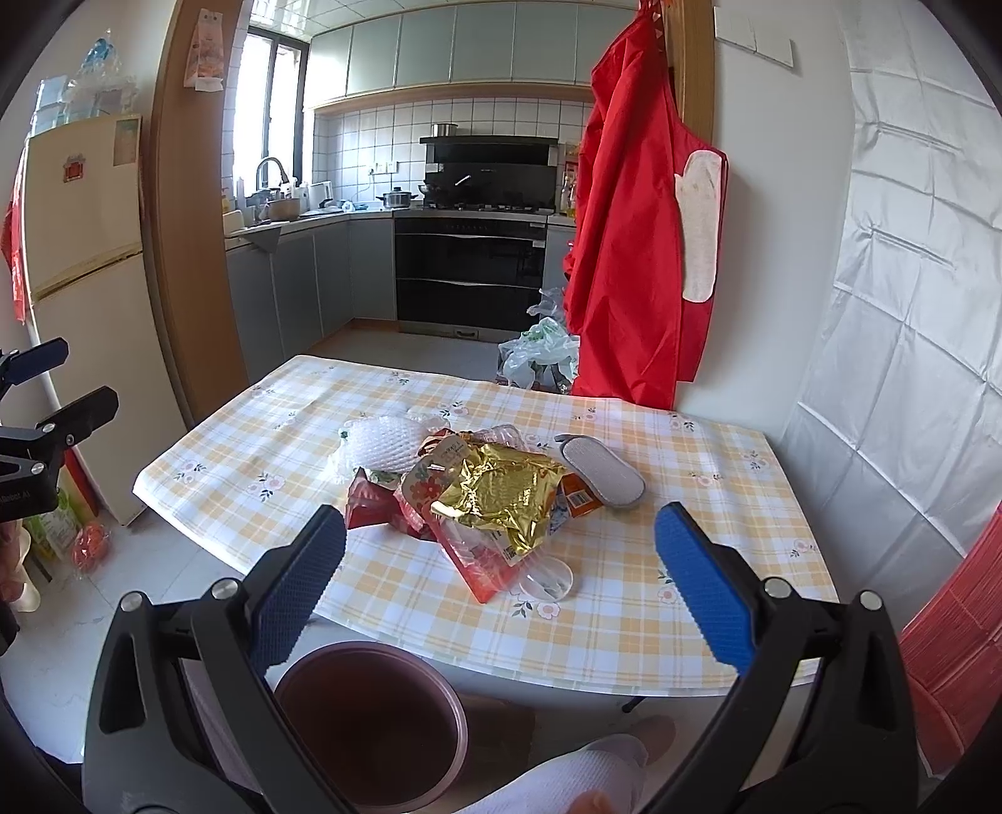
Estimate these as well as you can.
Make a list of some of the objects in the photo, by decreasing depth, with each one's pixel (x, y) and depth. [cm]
- silver cooking pot: [397, 198], 231.9 cm
- black oven: [464, 275], 217.0 cm
- white plastic bag: [550, 305], 170.2 cm
- white plastic bag: [548, 342], 146.5 cm
- red apron: [639, 334], 71.4 cm
- white oven mitt: [616, 483], 56.9 cm
- white oven mitt: [698, 190], 53.8 cm
- white oven mitt: [391, 444], 49.7 cm
- red plastic packaging bag: [369, 503], 46.5 cm
- gold foil wrapper: [495, 486], 39.8 cm
- red plastic packaging bag: [479, 558], 38.9 cm

